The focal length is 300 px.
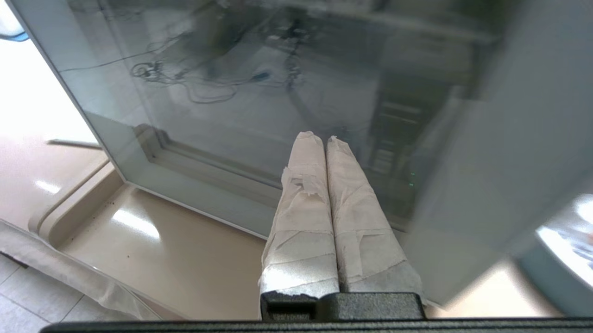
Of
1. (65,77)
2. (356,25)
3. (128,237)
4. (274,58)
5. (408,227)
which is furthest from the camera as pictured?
(128,237)

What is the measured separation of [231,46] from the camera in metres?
0.171

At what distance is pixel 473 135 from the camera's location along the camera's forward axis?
0.482 ft

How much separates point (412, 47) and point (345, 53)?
31mm

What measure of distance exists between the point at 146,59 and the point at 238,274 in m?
0.221

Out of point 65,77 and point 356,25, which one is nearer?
point 356,25

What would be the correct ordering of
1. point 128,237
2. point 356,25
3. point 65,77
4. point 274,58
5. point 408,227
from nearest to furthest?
point 356,25, point 274,58, point 408,227, point 65,77, point 128,237

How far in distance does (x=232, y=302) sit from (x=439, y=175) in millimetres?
232

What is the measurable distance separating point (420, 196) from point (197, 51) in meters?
0.165

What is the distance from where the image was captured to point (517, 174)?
0.491 ft

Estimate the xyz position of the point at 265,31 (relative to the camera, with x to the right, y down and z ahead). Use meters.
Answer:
(-0.017, -0.070, 0.155)

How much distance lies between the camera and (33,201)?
372 millimetres

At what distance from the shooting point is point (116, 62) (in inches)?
8.65

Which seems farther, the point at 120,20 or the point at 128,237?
the point at 128,237

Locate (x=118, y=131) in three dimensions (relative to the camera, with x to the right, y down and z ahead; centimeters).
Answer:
(-17.6, -3.5, 29.6)

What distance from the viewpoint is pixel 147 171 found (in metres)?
0.335

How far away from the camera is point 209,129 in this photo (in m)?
0.233

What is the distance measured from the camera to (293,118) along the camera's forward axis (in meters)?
0.191

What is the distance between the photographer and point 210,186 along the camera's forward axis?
30.7 centimetres

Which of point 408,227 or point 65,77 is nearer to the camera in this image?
point 408,227

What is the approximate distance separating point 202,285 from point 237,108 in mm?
200

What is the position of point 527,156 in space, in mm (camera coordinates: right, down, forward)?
(108, -5, 140)

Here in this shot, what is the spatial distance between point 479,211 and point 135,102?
264 millimetres
